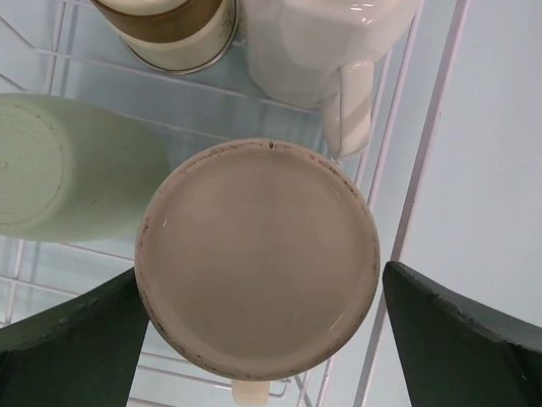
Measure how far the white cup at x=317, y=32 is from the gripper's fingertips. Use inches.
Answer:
Roughly 3.7 in.
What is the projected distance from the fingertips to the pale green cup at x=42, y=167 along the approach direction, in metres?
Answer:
Around 0.030 m to go.
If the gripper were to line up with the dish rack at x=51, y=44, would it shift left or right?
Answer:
Left for the dish rack at x=51, y=44.
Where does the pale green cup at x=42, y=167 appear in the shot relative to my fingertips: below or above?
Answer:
The pale green cup at x=42, y=167 appears above the fingertips in the shot.
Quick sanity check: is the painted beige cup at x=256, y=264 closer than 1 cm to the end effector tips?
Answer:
no
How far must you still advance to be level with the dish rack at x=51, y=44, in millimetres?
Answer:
179 mm ahead.
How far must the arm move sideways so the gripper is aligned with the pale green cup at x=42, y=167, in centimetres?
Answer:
I'd say 8.5 cm left.
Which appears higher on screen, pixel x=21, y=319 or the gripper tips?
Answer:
In the picture, the gripper tips appear higher than pixel x=21, y=319.
